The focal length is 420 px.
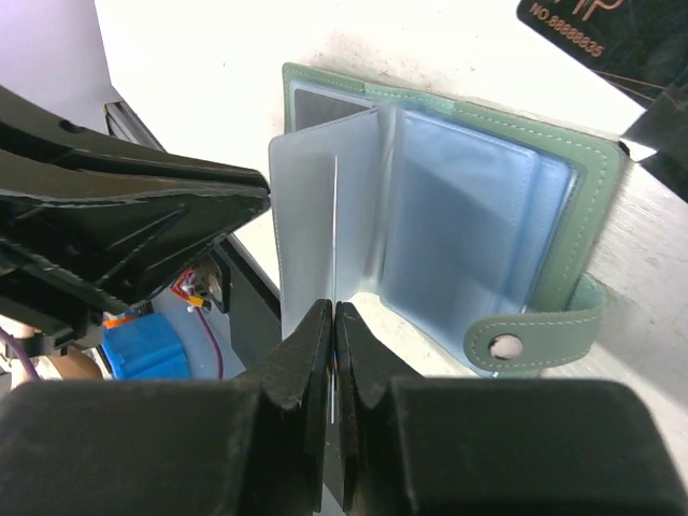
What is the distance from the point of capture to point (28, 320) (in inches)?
6.49

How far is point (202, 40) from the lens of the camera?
0.301 m

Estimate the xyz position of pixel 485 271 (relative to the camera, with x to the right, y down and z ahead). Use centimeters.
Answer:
(5.2, 0.5, 15.3)

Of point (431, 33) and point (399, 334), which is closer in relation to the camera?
point (431, 33)

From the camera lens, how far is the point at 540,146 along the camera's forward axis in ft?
0.436

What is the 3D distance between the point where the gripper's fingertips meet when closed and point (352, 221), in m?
0.039

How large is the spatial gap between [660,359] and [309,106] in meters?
0.178

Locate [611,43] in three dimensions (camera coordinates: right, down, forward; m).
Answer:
(0.070, -0.056, 0.109)

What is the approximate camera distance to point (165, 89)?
1.301ft

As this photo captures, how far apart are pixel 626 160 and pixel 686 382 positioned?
67mm

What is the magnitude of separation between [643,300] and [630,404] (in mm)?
112

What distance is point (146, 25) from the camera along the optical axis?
38.0 cm

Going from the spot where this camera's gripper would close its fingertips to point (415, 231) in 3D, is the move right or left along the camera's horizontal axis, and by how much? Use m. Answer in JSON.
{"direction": "right", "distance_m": 0.033}

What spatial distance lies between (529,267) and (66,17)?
0.641m

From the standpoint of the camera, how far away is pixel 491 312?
15.7 cm

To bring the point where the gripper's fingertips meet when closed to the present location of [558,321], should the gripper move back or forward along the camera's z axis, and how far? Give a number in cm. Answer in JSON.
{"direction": "back", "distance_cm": 2.6}

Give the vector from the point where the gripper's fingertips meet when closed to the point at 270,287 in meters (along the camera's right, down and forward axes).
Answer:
(-0.058, 0.008, 0.210)

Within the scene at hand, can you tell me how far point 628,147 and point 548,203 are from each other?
2.5 cm

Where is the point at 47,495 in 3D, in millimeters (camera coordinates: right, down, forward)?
(-20, 16, 28)

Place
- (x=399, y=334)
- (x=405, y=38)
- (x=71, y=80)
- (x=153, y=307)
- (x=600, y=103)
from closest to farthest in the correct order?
1. (x=600, y=103)
2. (x=405, y=38)
3. (x=399, y=334)
4. (x=71, y=80)
5. (x=153, y=307)

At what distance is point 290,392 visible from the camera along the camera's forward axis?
0.230 ft

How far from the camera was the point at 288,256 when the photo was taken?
0.516ft

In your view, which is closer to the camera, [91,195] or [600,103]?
[600,103]

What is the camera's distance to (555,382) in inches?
1.33

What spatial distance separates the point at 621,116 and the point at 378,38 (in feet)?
0.324

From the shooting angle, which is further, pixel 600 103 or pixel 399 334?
pixel 399 334

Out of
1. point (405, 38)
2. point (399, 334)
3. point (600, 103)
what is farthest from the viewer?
point (399, 334)
